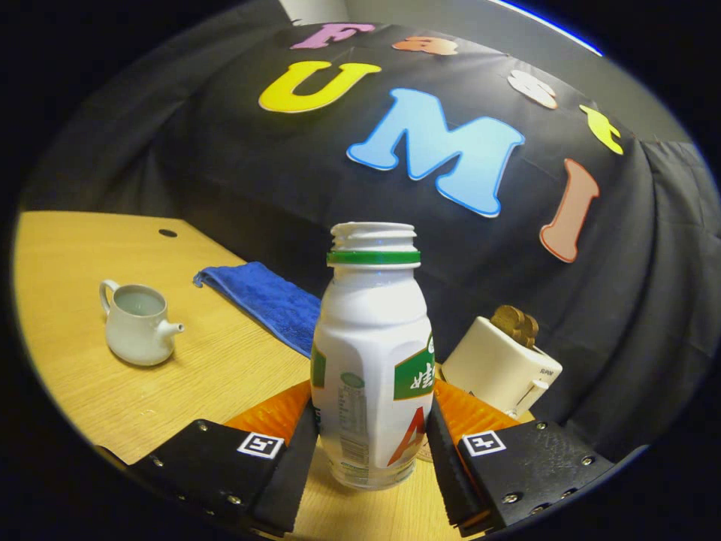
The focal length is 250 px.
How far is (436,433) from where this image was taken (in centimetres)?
8.1

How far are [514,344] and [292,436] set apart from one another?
0.342 metres

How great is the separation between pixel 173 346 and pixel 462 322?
531 mm

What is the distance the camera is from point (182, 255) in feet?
1.391

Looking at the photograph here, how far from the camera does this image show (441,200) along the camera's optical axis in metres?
0.452

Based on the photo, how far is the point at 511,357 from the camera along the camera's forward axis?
273 mm

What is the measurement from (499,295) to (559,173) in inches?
16.08

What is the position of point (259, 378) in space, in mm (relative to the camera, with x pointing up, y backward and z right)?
(-150, -250, -127)

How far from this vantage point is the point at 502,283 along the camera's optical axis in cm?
46.4

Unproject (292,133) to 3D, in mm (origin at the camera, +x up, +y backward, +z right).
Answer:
(378, -477, -169)

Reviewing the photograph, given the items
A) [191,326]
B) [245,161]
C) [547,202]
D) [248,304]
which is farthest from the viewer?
[245,161]

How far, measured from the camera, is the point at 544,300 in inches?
17.92

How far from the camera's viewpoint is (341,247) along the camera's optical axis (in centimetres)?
9.4

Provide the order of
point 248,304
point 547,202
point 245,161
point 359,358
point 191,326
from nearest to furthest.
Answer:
point 359,358
point 191,326
point 248,304
point 547,202
point 245,161

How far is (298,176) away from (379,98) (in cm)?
30.0

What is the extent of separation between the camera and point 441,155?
43.6 centimetres

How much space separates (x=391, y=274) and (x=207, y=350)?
0.285 m

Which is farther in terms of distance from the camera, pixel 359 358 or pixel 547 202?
pixel 547 202

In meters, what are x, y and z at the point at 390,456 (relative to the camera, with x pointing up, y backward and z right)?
(-0.109, -0.088, 0.014)

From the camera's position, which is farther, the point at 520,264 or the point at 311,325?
the point at 520,264

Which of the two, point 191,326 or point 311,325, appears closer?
point 191,326

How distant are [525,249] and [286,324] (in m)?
0.517

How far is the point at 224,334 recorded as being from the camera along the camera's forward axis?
0.968ft
